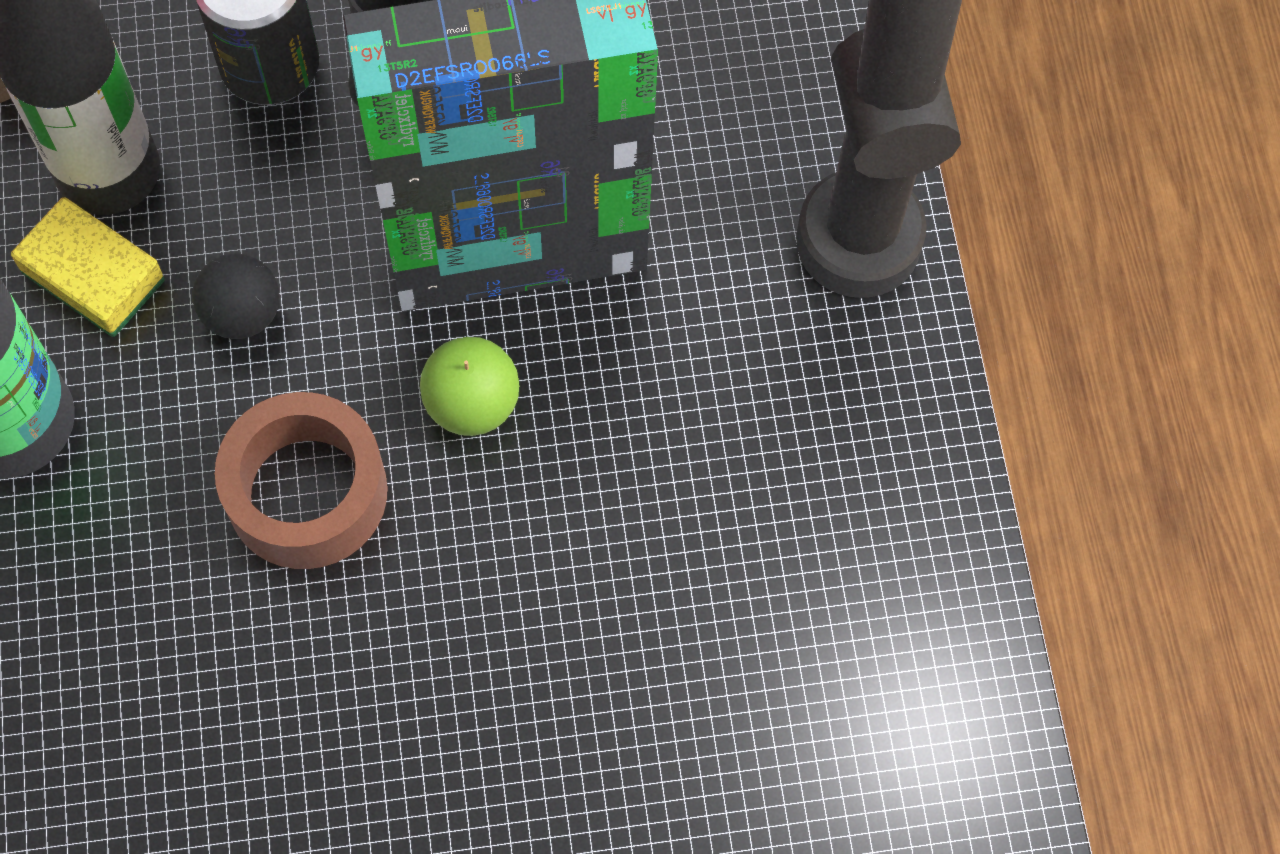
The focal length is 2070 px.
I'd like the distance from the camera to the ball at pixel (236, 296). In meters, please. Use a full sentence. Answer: In camera coordinates, the ball at pixel (236, 296) has a depth of 1.40 m.
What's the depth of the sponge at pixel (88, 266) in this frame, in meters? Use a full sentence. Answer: Looking through the camera, the sponge at pixel (88, 266) is about 1.43 m away.
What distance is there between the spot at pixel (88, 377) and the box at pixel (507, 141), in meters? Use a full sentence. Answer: The real-world distance between the spot at pixel (88, 377) and the box at pixel (507, 141) is approximately 0.37 m.
